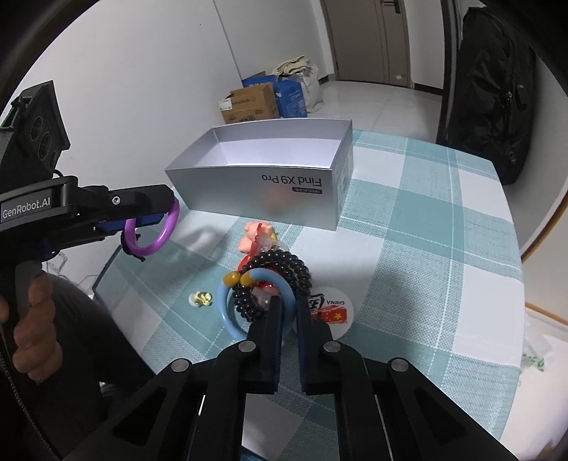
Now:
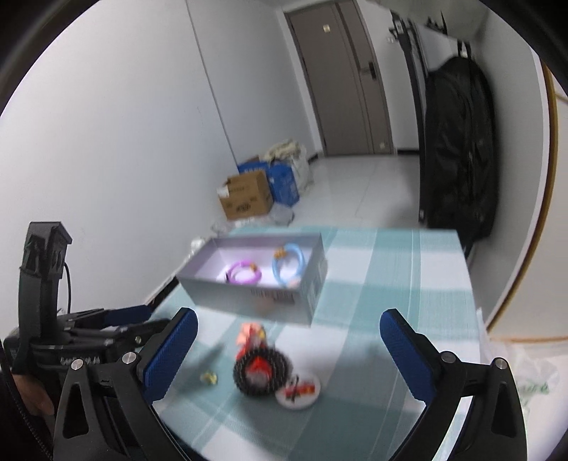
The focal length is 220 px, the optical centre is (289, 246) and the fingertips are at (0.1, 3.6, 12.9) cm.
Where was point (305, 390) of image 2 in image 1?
[333, 315]
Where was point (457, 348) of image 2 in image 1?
[505, 282]
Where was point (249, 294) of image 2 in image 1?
[260, 183]
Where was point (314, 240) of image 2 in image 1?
[344, 125]
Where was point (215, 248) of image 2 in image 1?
[214, 141]
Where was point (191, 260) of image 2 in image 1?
[183, 152]
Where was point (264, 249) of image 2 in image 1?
[278, 138]
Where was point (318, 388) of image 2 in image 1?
[351, 313]
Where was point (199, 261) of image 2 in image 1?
[194, 153]
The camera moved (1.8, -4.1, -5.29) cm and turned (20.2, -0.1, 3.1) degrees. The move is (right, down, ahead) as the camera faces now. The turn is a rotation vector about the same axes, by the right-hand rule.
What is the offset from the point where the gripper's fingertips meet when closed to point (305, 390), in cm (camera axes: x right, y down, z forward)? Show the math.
In image 1: (333, 315)
Lens distortion: noticeable, but triangulation still works here
Corrected for the turn = (333, 315) rotated by (-20.2, 0.1, -3.1) degrees = (349, 412)
Disparity in x = 349 − 305 = 44 px
Pixels from centre = 349 − 289 = 60 px
Depth = (focal length × move right − pixels from centre × move ahead) / disparity = (220 × 1.8 − 60 × (-5.29)) / 44 = (396 − (-317.4)) / 44 = 713.4 / 44 = 16.2 cm
Right of the camera ≈ 1.4 cm
Down from the camera ≈ 12.6 cm
From the fingertips = (right, down, depth) − fingertips = (1.4, 12.6, 16.2) − (0.1, 3.6, 12.9) = (1.3, 9.0, 3.3) cm
Between the fingers? no
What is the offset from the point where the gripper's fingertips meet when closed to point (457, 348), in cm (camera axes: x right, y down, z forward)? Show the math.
In image 1: (505, 282)
Lens distortion: too large to triangulate
Depth by eye ≈ 14.8 cm
Right of the camera ≈ 16.3 cm
Down from the camera ≈ 9.9 cm
From the fingertips = (right, down, depth) − fingertips = (16.3, 9.9, 14.8) − (0.1, 3.6, 12.9) = (16.2, 6.3, 1.9) cm
Between the fingers? no
